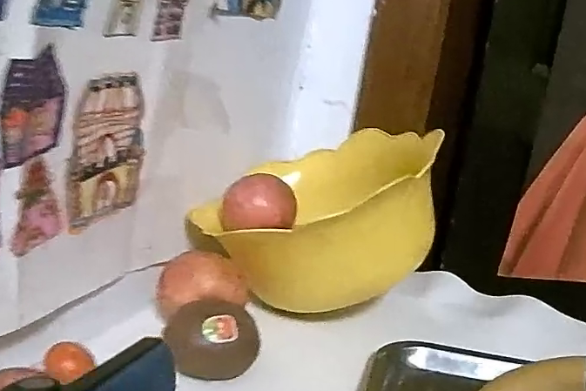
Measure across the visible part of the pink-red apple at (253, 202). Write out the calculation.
Actual span ≈ 6.5 cm
Endpoints: (220, 203), (296, 201)
Span in pixels = √((296 − 220)² + (203 − 201)²) = 76 px
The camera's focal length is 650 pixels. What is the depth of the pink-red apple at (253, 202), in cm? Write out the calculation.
Distance = focal length × actual span / span in pixels = 650 × 6.5 / 76 = 55.6 cm
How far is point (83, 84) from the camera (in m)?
0.378
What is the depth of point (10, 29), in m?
0.300
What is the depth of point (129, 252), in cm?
46.7
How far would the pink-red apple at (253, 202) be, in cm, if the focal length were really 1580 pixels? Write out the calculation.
Distance = focal length × actual span / span in pixels = 1580 × 6.5 / 76 = 135.1 cm
